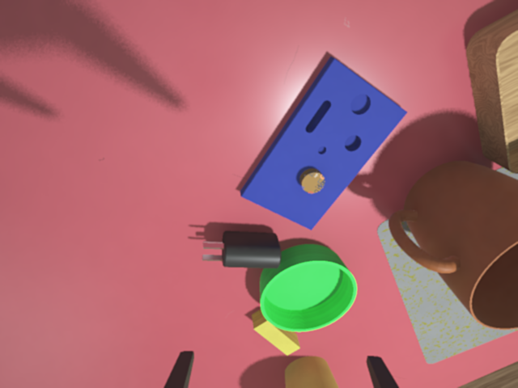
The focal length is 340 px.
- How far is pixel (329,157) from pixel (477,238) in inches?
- 4.5 inches
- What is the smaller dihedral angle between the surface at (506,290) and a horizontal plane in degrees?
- 88 degrees
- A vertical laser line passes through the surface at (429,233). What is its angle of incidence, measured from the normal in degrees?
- 86 degrees
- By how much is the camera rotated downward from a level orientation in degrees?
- 59 degrees
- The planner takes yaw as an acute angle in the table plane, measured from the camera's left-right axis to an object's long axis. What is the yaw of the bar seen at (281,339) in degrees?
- 53 degrees
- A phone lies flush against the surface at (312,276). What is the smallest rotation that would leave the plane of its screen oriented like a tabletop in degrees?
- 0 degrees
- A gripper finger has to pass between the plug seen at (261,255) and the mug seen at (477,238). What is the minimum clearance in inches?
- 3.5 inches
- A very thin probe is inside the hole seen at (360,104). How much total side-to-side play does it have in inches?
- 0.6 inches
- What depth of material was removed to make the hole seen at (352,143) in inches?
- 0.3 inches
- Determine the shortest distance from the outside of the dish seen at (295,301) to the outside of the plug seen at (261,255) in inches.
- 0.3 inches
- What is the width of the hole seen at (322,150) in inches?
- 0.3 inches
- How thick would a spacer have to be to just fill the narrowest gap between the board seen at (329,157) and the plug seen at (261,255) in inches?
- 0.7 inches
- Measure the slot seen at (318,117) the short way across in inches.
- 0.3 inches
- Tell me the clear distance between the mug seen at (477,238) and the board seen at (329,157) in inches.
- 1.7 inches
